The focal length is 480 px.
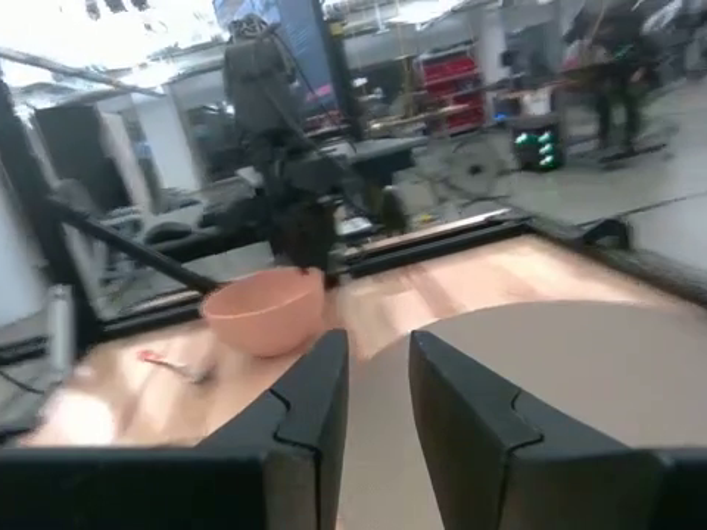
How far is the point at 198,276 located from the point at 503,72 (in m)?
5.145

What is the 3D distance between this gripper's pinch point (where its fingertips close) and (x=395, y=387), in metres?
0.359

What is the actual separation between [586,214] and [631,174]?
112.9cm

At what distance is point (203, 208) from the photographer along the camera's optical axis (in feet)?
4.085

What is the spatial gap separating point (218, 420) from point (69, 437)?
0.558ft

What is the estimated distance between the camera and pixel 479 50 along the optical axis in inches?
198.25

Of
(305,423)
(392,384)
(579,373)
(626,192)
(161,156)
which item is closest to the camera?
(305,423)

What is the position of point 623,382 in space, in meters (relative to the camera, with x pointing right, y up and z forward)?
(0.216, -0.094, 0.390)

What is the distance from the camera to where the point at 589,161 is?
4.875m

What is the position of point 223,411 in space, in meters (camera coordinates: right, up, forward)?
(-0.132, -0.148, 0.479)

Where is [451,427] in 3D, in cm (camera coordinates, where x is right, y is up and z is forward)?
(1.6, -2.7, 7.9)

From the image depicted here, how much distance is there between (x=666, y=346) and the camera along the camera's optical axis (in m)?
0.422

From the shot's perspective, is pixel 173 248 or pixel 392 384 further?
pixel 173 248

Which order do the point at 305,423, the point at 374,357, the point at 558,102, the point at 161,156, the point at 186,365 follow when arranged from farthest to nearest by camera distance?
the point at 558,102
the point at 161,156
the point at 186,365
the point at 374,357
the point at 305,423

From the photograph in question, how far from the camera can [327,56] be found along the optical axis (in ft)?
3.185

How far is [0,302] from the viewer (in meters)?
3.342

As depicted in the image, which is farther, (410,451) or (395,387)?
(395,387)

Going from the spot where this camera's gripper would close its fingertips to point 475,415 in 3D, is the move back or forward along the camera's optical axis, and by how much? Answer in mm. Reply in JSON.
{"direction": "back", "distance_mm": 41}

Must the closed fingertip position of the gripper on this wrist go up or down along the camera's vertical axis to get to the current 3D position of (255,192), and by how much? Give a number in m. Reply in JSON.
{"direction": "up", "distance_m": 0.101}

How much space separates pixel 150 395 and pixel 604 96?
5166 mm

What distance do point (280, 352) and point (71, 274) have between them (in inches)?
15.53

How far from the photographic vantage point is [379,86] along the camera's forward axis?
16.173 ft

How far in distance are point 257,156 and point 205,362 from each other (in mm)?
263

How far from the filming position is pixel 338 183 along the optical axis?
556 mm

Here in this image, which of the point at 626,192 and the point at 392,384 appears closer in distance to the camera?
the point at 392,384

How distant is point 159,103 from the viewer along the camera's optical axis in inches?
167.89

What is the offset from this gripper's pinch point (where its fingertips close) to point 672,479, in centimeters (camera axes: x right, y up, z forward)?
(1.8, 0.3, -7.3)
